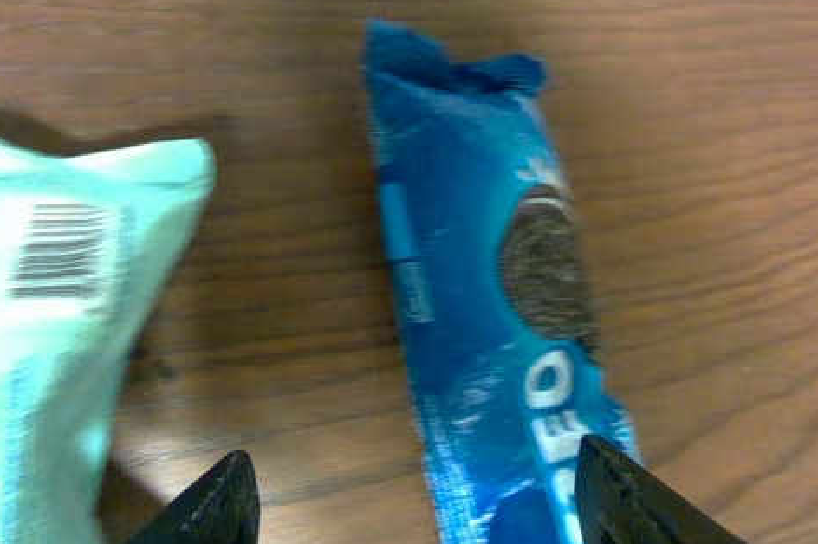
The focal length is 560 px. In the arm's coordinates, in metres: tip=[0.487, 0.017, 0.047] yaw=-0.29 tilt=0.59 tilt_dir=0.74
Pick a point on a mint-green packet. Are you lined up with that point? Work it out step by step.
Mint-green packet: pixel (9, 326)
Spot straight below the gripper: (337, 439)
Gap right in the picture ≈ -0.065 m
Gap up in the picture ≈ 0.029 m
Picture right, in the arm's axes = (cos(yaw), sin(yaw)) = (cos(-0.29), sin(-0.29)) = (0.958, -0.286)
Picture up, in the arm's axes = (-sin(yaw), cos(yaw)) = (0.286, 0.958)
Move = gap right × picture right + gap up × picture up = -0.065 × (0.958, -0.286) + 0.029 × (0.286, 0.958) = (-0.054, 0.046) m
Target = tip + move = (0.487, 0.017) + (-0.054, 0.046) = (0.433, 0.063) m
Distance to move = √((-0.054)² + 0.046²) = 0.071 m
Lined up (within 0.02 m)? 0.071 ≥ 0.02, so no
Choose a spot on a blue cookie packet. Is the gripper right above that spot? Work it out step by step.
Blue cookie packet: pixel (486, 309)
Spot straight below the gripper: (337, 439)
Gap right in the picture ≈ 0.028 m
Gap up in the picture ≈ 0.033 m
Picture right, in the arm's axes = (cos(yaw), sin(yaw)) = (cos(-0.29), sin(-0.29)) = (0.958, -0.286)
Picture up, in the arm's axes = (-sin(yaw), cos(yaw)) = (0.286, 0.958)
Move = gap right × picture right + gap up × picture up = 0.028 × (0.958, -0.286) + 0.033 × (0.286, 0.958) = (0.036, 0.024) m
Target = tip + move = (0.487, 0.017) + (0.036, 0.024) = (0.523, 0.041) m
Distance to move = √(0.036² + 0.024²) = 0.043 m
Lined up (within 0.02 m)? 0.043 ≥ 0.02, so no
